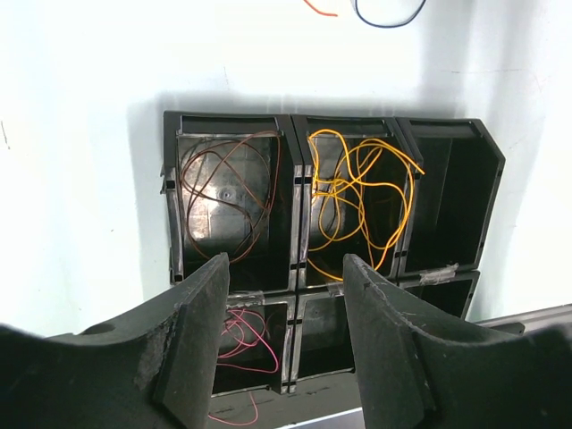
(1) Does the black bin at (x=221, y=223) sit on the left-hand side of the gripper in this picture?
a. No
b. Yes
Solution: b.
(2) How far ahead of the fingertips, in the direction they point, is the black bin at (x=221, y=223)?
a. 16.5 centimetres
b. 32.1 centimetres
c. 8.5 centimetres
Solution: a.
